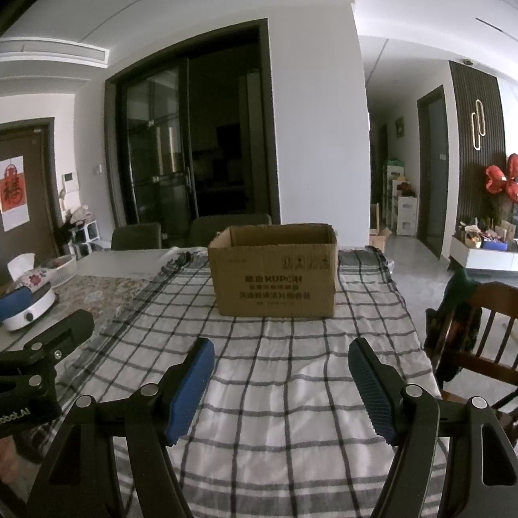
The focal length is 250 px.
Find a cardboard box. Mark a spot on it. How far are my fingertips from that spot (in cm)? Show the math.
Where the fingertips would meet: pixel (283, 342), depth: about 12.9 cm
Cardboard box: pixel (267, 270), depth: about 42.8 cm
Forward = object depth - fingertip depth = 42.8 - 12.9 = 29.9 cm
Right of the fingertips: about -2.5 cm
Down from the fingertips: about -4.3 cm
Total distance = sqrt(forward^2 + right^2 + down^2) = sqrt(29.9^2 + (-2.5)^2 + (-4.3)^2) = 30.3 cm
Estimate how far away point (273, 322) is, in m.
0.461
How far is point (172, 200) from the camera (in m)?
1.810
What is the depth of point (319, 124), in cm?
130.3
